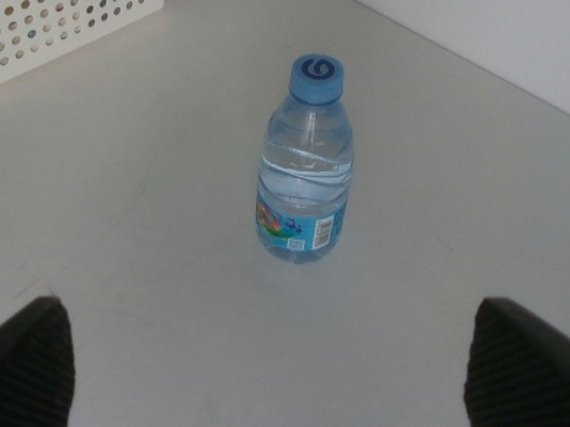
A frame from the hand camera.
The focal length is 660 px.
Input: Teleop check — nudging the hand 7 inches forward, would it still be short of the blue cap? Answer yes or no.
Output: yes
Input: Is the bottle still farther away than 7 inches along the line the tool tip is pointing? Answer yes or no.
Output: yes
Input: Tell me if the tool tip is pointed at the blue cap with no more than 0.8 inches of miss. Answer yes or no.
Output: no
Input: L/R offset to the bottle from the tips? Reply in plain English.
Output: To line the gripper up with the bottle, it needs to move 1.3 inches to the right.
Input: What's the horizontal offset of the blue label at (x=295, y=233) from the tool tip in this view? Reply in plain English.
Output: The lateral offset of the blue label at (x=295, y=233) from the gripper fingertips is 1.2 inches to the right.
Input: Please tell me the depth of the blue label at (x=295, y=233) as seen from the camera. Reply in plain English.
Output: From the lens, the blue label at (x=295, y=233) is about 17.7 inches away.
